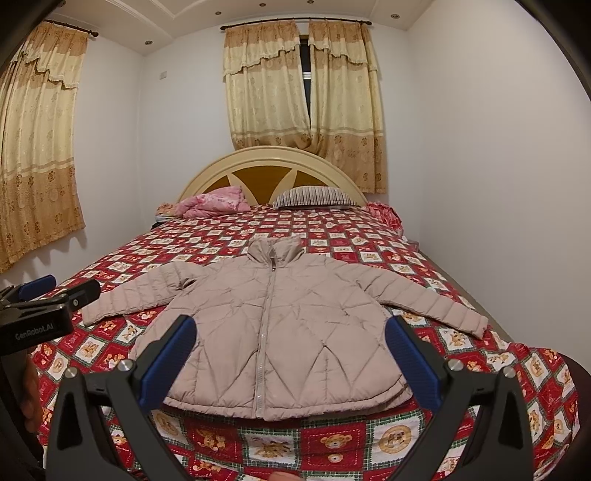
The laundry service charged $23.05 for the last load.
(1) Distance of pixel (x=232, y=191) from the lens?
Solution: 1822 millimetres
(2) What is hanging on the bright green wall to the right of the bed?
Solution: The wall to the right of the bed is white, not green, and nothing is hanging on it.
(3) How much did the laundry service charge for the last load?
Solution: The laundry service charged $23.05 for the last load.
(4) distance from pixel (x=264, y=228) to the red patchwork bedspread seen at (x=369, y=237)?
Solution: 549 millimetres
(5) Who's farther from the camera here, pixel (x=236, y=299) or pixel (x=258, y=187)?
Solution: pixel (x=258, y=187)
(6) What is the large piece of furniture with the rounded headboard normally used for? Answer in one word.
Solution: Sleeping
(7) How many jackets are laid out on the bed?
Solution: One jacket
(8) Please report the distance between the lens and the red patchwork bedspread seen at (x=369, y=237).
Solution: 1007 millimetres
